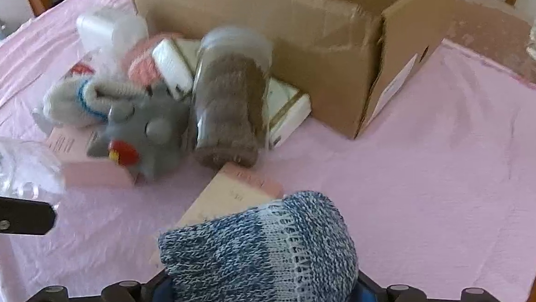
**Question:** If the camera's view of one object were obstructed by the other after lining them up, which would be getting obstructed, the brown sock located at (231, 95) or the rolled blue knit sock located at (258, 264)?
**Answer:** the brown sock

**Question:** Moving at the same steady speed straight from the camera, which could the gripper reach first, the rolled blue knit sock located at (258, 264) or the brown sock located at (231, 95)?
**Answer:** the rolled blue knit sock

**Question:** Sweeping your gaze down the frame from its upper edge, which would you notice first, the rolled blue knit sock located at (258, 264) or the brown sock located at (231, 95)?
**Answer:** the brown sock

